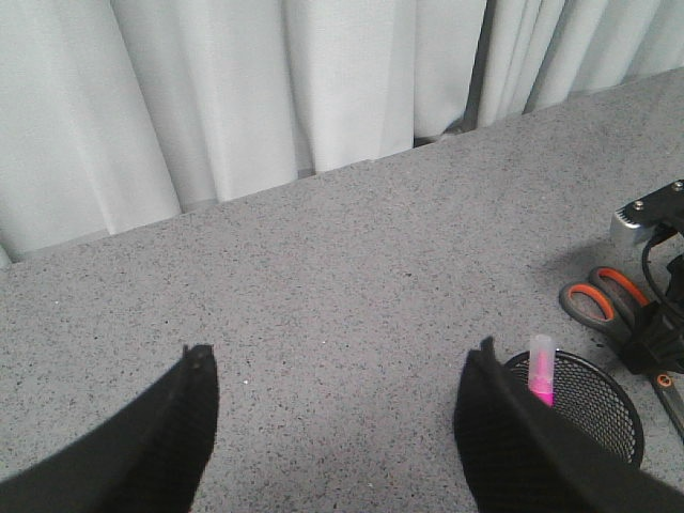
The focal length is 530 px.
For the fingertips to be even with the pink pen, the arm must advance 7.5 inches.
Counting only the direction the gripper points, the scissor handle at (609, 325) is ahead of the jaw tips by 12.4 inches.
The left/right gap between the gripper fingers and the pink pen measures 5.1 inches to the right.
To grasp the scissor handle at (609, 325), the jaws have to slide right.
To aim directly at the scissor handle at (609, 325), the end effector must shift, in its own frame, down.
